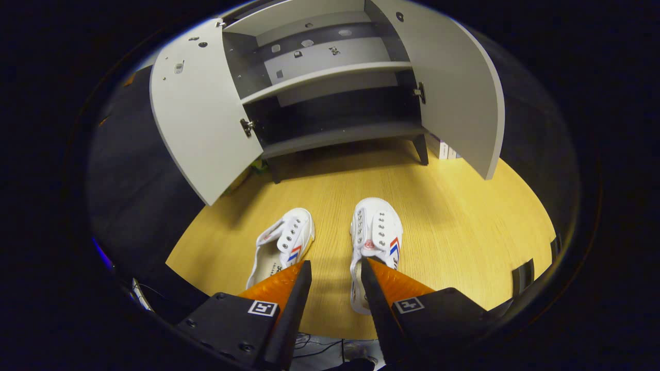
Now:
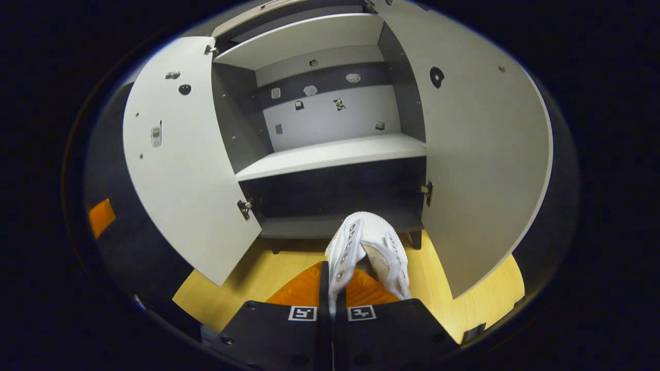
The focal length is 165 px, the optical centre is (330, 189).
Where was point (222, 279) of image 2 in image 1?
[216, 194]
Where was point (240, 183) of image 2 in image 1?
[244, 106]
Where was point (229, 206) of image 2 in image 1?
[233, 123]
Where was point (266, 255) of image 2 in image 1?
[268, 186]
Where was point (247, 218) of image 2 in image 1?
[249, 136]
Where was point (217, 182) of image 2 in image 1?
[224, 101]
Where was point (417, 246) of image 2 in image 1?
[424, 161]
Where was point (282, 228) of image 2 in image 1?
[283, 145]
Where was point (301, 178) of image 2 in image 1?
[301, 115]
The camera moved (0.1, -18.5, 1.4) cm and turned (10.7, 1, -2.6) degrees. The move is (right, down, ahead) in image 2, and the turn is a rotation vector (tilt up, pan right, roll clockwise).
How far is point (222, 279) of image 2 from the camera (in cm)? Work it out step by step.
Match in image 1: (216, 194)
Lens distortion: too large to triangulate
Estimated depth: about 27.2 cm
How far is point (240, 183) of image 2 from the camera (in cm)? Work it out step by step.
Match in image 1: (244, 106)
Lens distortion: too large to triangulate
Estimated depth: about 41.0 cm
